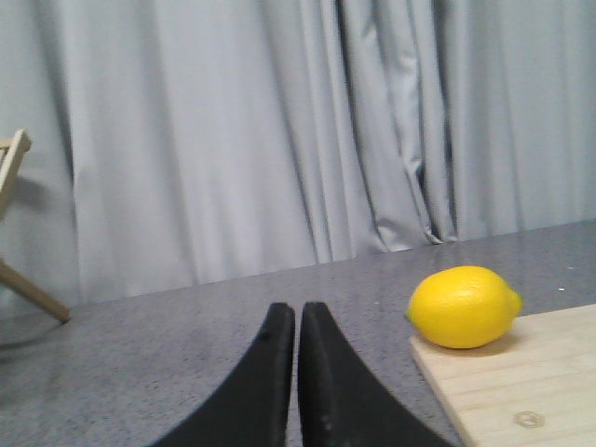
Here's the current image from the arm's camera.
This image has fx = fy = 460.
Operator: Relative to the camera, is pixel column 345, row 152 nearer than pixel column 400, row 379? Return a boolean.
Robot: false
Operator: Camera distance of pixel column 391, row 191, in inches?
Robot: 28.4 inches
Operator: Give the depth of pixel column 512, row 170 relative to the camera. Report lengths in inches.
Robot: 30.3 inches
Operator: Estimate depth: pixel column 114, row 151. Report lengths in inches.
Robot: 26.9 inches
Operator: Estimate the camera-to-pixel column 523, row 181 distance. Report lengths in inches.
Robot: 30.8 inches
